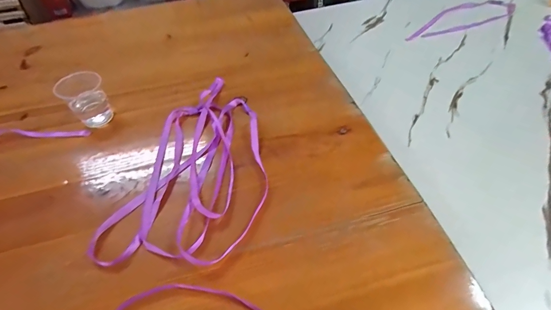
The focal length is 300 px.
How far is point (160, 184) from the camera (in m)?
0.406
